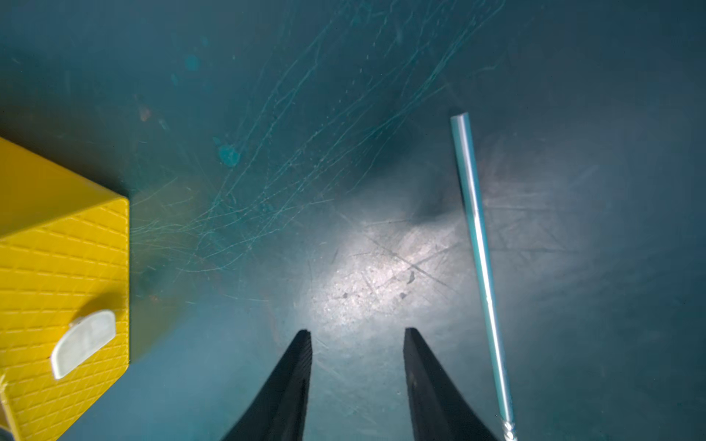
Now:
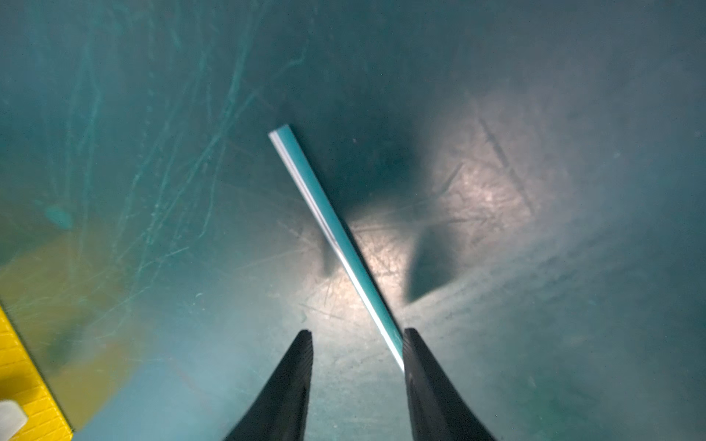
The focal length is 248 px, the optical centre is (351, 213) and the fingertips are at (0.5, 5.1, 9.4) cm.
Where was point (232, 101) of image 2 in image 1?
[425, 88]
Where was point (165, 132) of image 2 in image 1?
[358, 102]
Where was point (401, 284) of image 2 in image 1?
[512, 261]
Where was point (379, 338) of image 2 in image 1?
[474, 308]
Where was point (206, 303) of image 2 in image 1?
[325, 251]
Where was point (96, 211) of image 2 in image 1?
[264, 156]
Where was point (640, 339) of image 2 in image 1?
out of view
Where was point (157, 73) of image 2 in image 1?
[372, 57]
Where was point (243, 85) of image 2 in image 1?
[439, 77]
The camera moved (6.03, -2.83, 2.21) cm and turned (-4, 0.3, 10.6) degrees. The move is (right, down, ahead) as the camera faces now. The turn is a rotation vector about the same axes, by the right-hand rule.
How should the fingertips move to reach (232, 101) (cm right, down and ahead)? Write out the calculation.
Match in image 1: (425, 88)
Lens distortion: small
Corrected for the turn = (425, 88) rotated by (4, -0.3, -10.6) degrees = (400, 54)
Shift in x = 400 - 232 = 168 px
Pixels from centre = 400 - 351 = 49 px
Depth = (focal length * move right - pixels from centre * move ahead) / shift = (248 * 6.03 - 49 * 2.21) / 168 = (1495.44 - 108.29) / 168 = 1387.15 / 168 = 8.3 cm
Right of the camera ~ -4.0 cm
Down from the camera ~ -3.5 cm
Offset = (right, down, depth) - fingertips = (-4.0, -3.5, 8.3) - (0.5, 5.1, 9.4) = (-4.5, -8.6, -1.1) cm
If I closed now, would that point be between the fingertips? no
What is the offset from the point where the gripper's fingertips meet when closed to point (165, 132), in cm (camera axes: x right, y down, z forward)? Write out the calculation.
Match in image 1: (358, 102)
Lens distortion: small
Corrected for the turn = (358, 102) rotated by (4, -0.3, -10.6) degrees = (334, 81)
Shift in x = 334 - 165 = 169 px
Pixels from centre = 334 - 351 = -17 px
Depth = (focal length * move right - pixels from centre * move ahead) / shift = (248 * 6.03 - (-17) * 2.21) / 169 = (1495.44 - (-37.57)) / 169 = 1533.01 / 169 = 9.1 cm
Right of the camera ~ -6.9 cm
Down from the camera ~ -2.8 cm
Offset = (right, down, depth) - fingertips = (-6.9, -2.8, 9.1) - (0.5, 5.1, 9.4) = (-7.4, -7.9, -0.3) cm
If I closed now, would that point be between the fingertips? no
